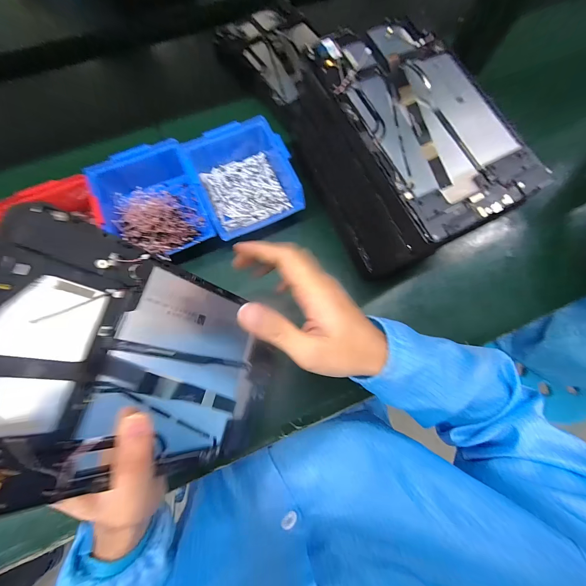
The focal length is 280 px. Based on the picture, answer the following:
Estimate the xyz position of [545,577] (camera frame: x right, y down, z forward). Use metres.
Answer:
(0.164, 0.185, 0.179)

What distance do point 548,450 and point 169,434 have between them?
1.084 feet

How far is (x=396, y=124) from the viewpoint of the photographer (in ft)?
0.898

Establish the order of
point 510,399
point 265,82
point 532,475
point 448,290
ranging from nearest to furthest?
point 532,475
point 510,399
point 448,290
point 265,82

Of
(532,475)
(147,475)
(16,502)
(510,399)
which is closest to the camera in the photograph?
(16,502)

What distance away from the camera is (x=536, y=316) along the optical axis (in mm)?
389

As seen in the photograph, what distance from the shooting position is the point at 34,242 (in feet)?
0.455

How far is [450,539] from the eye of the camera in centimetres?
22.5

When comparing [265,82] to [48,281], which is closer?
[48,281]

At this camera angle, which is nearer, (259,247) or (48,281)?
(48,281)

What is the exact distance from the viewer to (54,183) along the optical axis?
359mm

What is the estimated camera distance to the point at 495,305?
0.391m

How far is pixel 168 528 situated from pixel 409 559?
21.7 cm

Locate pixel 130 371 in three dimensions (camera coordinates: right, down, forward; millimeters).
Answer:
(-111, 53, 189)

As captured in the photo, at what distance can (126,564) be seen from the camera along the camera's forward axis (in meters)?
0.233

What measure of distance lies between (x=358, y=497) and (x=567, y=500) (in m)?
0.179

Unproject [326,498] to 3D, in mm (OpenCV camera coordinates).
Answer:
(40, 241, 323)

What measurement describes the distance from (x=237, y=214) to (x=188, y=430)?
29.1cm

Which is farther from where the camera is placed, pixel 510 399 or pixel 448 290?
pixel 448 290

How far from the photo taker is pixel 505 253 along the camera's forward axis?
1.353 feet

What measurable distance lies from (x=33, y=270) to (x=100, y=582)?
0.255m

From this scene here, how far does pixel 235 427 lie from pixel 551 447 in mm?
295

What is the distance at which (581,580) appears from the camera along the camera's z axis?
6.70 inches
